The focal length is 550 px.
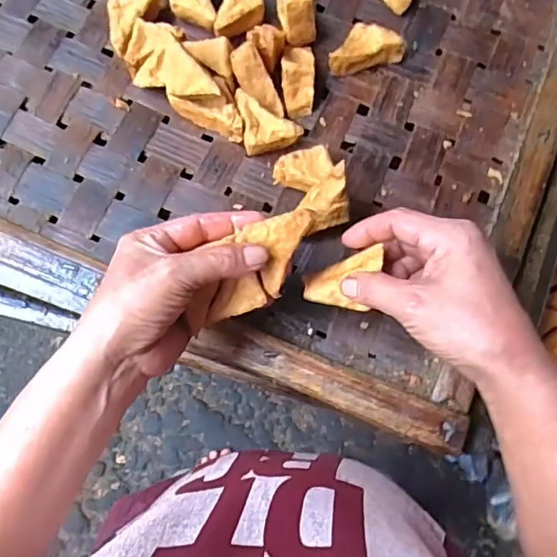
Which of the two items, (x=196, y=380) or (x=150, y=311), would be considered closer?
(x=150, y=311)

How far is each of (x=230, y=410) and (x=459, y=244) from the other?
3.447 feet

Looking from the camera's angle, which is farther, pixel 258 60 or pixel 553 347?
pixel 553 347

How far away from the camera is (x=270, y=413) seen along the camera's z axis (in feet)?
4.307

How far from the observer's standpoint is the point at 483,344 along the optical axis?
318mm

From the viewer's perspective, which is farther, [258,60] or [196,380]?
[196,380]

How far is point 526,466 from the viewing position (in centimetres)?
32.7

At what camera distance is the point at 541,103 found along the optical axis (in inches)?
19.95

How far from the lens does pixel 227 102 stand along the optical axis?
1.603 ft

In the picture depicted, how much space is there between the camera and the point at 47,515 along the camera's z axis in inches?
12.98

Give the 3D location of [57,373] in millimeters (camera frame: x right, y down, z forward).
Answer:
(-133, 57, 329)

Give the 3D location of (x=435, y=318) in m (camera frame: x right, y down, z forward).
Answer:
(0.094, 0.024, 0.329)

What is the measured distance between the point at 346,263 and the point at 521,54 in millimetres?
302

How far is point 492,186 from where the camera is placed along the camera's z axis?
0.493 m

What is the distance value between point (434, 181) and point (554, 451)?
261 mm

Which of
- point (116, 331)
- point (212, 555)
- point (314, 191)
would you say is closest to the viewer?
point (212, 555)

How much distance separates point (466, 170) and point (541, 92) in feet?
0.349

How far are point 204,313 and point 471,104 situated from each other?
0.326 m

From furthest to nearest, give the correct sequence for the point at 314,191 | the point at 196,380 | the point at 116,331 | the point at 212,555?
the point at 196,380 > the point at 314,191 > the point at 116,331 > the point at 212,555

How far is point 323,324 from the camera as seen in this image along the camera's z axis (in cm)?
45.8

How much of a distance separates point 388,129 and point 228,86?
0.153m

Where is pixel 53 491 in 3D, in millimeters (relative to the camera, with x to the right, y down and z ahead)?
(-136, 128, 330)

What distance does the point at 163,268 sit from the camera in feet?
1.122
